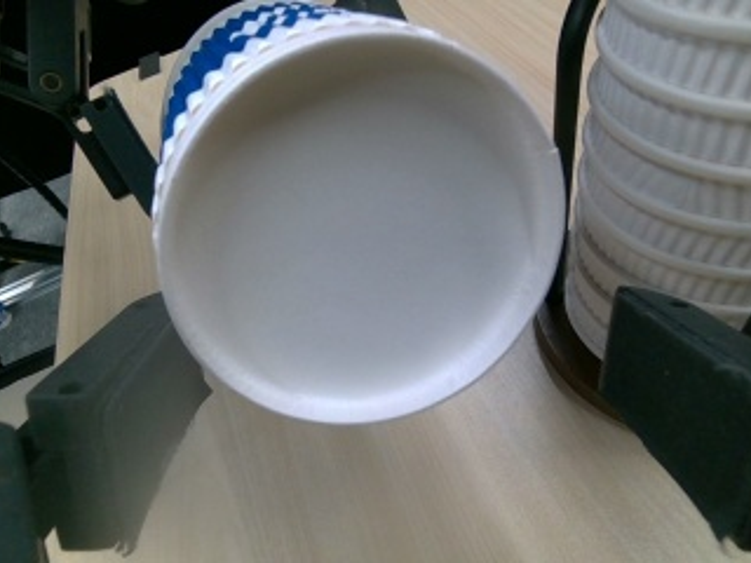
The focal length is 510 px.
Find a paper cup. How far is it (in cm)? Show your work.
Location: (360, 212)
Edges: (158, 187), (556, 253)
Span in pixels = √((556 − 158)² + (253 − 187)²) = 403 px
Actual span ≈ 5.8 cm
Depth = focal length × actual span / span in pixels = 510 × 5.8 / 403 = 7.3 cm
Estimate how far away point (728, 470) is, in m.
0.068
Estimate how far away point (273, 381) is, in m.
0.080
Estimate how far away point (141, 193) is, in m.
0.125
